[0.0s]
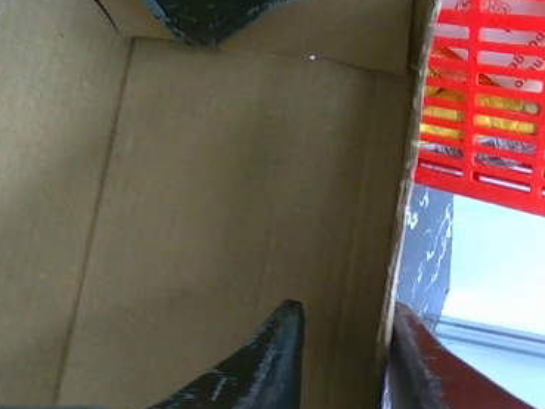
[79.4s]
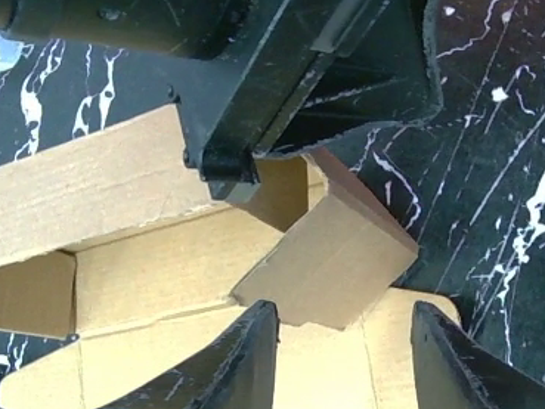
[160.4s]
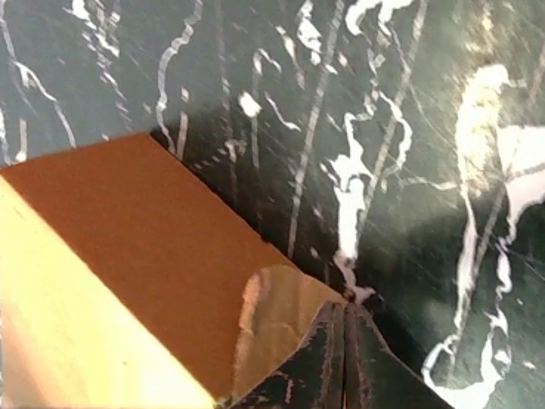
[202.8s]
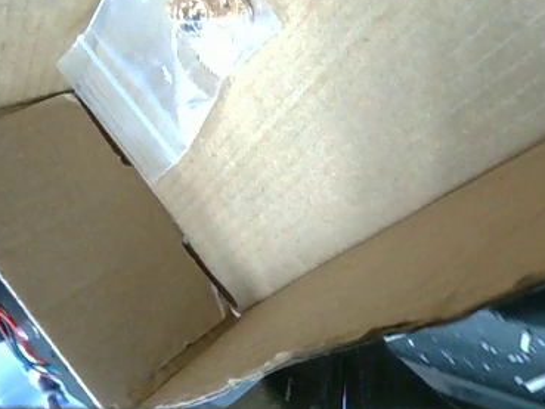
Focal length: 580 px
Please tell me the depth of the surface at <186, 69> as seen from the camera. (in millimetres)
The camera is 169mm from the surface at <186, 69>.
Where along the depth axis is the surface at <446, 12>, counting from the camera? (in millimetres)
It's 112mm away.
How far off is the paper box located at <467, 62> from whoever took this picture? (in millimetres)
Roughly 113mm.
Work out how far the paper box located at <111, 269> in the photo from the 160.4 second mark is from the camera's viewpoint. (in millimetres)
About 155mm from the camera.
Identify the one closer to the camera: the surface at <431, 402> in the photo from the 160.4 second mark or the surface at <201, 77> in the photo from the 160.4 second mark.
Closer: the surface at <431, 402> in the photo from the 160.4 second mark
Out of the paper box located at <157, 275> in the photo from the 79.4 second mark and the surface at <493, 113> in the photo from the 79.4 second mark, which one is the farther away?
The paper box located at <157, 275> in the photo from the 79.4 second mark, I'd say.
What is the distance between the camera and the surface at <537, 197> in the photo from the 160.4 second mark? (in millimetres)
Looks like 120mm.
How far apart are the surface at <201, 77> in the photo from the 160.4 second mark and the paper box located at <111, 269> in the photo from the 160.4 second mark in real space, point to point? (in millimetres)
~62mm
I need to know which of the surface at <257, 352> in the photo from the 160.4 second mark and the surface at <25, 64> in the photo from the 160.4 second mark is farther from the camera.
Probably the surface at <25, 64> in the photo from the 160.4 second mark.
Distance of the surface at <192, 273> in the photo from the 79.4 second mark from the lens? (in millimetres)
The surface at <192, 273> in the photo from the 79.4 second mark sits about 305mm away.
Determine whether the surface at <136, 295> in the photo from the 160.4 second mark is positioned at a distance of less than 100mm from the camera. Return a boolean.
False
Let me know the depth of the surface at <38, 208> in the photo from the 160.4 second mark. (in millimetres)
The surface at <38, 208> in the photo from the 160.4 second mark sits about 163mm away.
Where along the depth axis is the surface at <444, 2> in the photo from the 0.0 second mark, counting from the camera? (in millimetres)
Depth: 367mm.
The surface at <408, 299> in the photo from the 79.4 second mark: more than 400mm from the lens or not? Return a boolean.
False
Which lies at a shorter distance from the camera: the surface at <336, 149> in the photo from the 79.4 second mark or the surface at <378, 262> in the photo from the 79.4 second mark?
The surface at <378, 262> in the photo from the 79.4 second mark is in front.
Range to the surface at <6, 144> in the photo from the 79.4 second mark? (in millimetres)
About 398mm from the camera.
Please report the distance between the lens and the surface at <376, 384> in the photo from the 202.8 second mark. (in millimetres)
Somewhere near 88mm.
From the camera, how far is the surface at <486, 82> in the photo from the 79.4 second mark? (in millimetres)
It's roughly 250mm from the lens.
